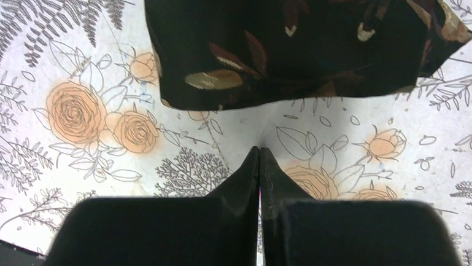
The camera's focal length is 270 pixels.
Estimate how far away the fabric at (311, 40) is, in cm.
13.8
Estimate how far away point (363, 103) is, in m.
0.139
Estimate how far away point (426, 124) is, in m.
0.138
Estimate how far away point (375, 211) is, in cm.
3.3
